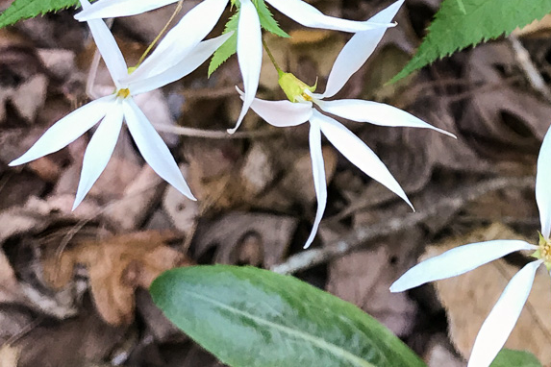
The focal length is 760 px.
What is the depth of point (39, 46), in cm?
14.2
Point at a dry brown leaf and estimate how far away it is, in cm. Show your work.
Pixel: (116, 269)
Opposite edges: (51, 284), (182, 254)
Span in pixels = √((182 - 51)² + (284 - 254)²) = 134 px
True span ≈ 2.5 cm
Distance from the camera = focal length × true span / span in pixels = 760 × 2.5 / 134 = 14.2 cm
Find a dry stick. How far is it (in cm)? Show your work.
Pixel: (391, 225)
Opposite edges: (274, 271), (530, 177)
Span in pixels = √((530 - 274)² + (271 - 177)²) = 273 px
True span ≈ 5.2 cm
Distance from the camera = focal length × true span / span in pixels = 760 × 5.2 / 273 = 14.5 cm
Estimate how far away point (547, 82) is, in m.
0.152
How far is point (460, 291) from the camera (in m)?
0.143
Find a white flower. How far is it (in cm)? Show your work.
Pixel: (341, 110)
Opposite edges: (307, 246), (386, 8)
Span in pixels = √((386 - 307)² + (246 - 8)²) = 251 px
True span ≈ 3.2 cm
Distance from the camera = focal length × true span / span in pixels = 760 × 3.2 / 251 = 9.7 cm
